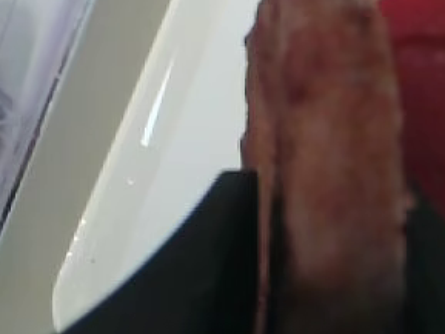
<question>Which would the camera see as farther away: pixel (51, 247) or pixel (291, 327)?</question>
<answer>pixel (51, 247)</answer>
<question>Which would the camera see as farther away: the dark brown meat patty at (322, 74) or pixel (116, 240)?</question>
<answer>pixel (116, 240)</answer>
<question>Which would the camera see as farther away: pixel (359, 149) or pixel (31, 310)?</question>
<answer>pixel (31, 310)</answer>
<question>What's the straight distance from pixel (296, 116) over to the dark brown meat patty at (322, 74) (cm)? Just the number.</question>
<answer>0.6</answer>
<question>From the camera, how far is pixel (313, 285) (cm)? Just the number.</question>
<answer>8.6</answer>
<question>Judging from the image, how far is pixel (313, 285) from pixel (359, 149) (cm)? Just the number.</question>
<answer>1.6</answer>
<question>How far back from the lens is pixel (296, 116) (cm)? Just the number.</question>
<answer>8.6</answer>
